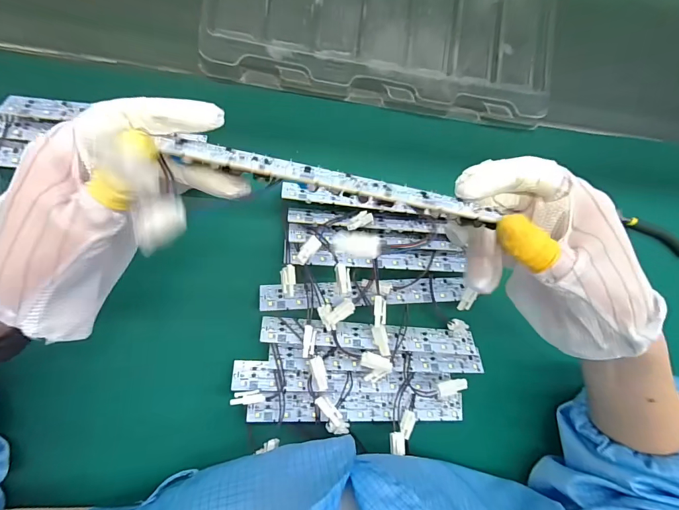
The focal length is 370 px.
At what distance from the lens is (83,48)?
369 millimetres

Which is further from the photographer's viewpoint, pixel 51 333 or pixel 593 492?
pixel 593 492

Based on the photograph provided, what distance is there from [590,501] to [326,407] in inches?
8.73

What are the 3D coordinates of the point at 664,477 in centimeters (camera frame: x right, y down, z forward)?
(23.1, 15.8, 26.5)

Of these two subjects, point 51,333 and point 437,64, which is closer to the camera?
point 51,333

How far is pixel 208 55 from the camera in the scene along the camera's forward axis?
30.1 cm

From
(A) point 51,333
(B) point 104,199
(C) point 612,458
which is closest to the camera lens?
(B) point 104,199

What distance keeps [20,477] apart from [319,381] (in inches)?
9.75

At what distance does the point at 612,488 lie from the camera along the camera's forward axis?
28.8 centimetres

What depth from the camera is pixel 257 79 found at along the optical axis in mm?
320

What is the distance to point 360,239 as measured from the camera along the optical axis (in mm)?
328

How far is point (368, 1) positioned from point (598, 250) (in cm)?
29.0

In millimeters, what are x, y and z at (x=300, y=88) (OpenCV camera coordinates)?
(-34, -145, 323)

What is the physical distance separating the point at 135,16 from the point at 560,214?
46.1cm

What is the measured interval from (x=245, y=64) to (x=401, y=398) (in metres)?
0.317

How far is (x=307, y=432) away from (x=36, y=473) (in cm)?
21.9

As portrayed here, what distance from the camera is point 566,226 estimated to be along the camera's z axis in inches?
8.25

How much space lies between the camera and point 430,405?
341 millimetres

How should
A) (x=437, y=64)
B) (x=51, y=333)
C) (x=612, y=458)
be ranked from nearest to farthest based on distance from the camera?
1. (x=51, y=333)
2. (x=612, y=458)
3. (x=437, y=64)

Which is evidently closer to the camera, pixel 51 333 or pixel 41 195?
pixel 41 195

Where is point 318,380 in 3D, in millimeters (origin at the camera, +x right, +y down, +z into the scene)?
(-17, 101, 299)

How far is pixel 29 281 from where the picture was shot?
0.170 metres

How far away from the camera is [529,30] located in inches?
14.04
